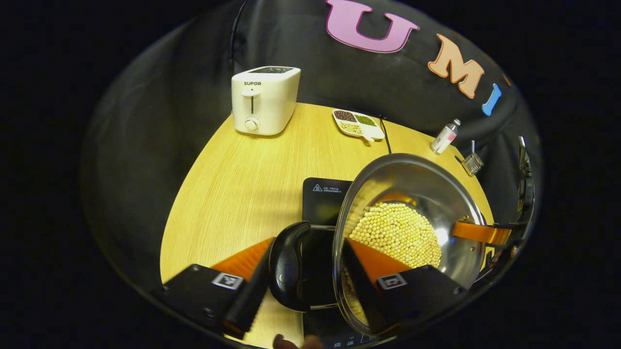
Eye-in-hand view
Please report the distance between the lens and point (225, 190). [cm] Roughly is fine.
24 centimetres
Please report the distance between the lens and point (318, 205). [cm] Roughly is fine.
20 centimetres
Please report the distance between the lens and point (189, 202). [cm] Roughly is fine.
21 centimetres
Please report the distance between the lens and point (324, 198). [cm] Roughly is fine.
21 centimetres
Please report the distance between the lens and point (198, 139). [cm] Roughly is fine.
38 centimetres
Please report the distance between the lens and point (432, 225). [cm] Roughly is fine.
19 centimetres
